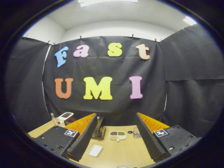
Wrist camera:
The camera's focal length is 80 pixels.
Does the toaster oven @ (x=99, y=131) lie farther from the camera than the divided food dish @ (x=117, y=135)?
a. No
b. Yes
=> a
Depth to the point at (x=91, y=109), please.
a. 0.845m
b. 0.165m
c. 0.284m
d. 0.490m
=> a
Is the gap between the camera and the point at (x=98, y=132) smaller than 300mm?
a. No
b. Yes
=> a
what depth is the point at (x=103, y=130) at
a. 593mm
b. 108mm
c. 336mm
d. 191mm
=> a
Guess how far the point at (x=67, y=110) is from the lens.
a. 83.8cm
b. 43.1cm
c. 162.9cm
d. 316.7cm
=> a
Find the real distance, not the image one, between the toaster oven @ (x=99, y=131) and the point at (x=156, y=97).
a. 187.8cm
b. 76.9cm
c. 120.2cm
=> b
